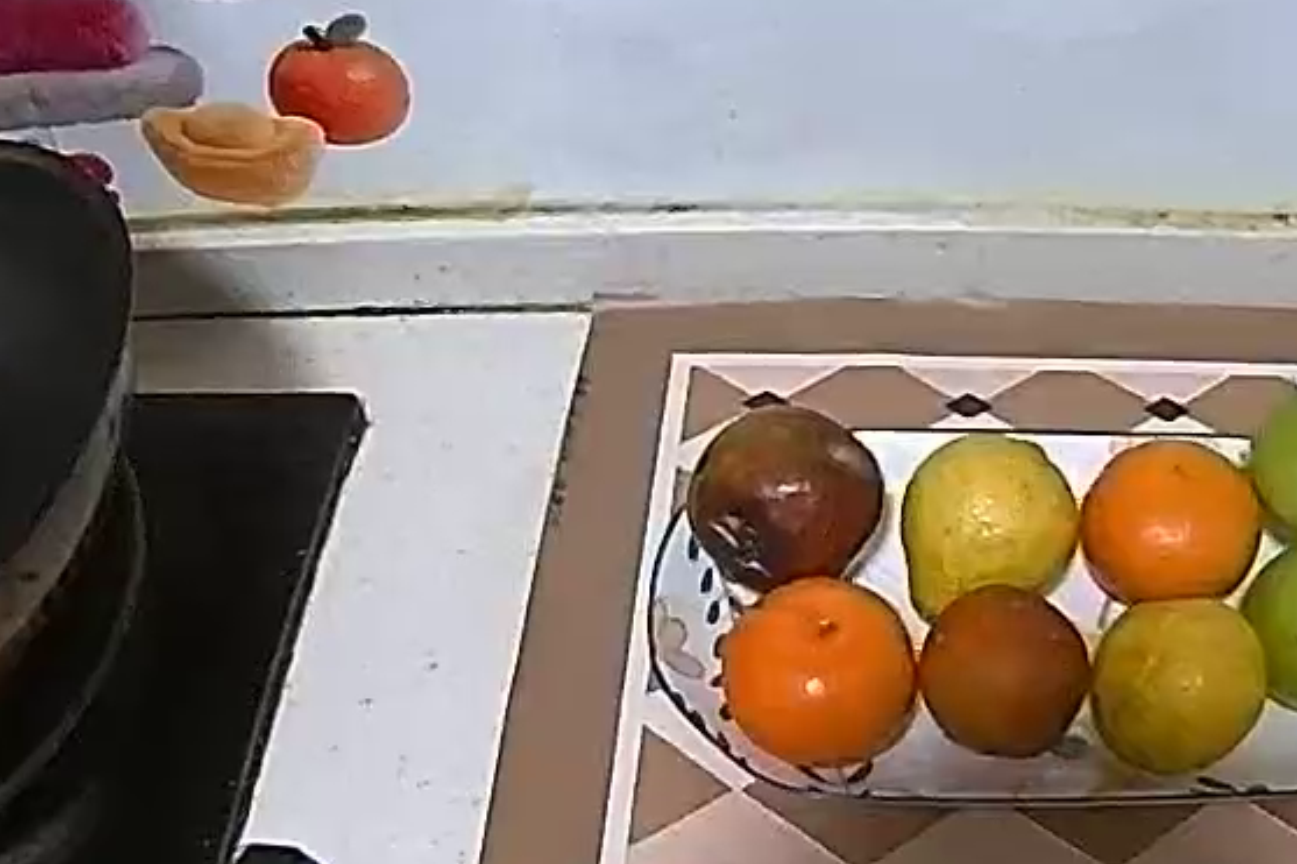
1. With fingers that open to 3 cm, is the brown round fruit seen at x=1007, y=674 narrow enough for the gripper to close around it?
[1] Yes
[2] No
[2] No
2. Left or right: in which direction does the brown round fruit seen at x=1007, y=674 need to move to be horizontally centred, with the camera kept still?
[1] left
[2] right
[1] left
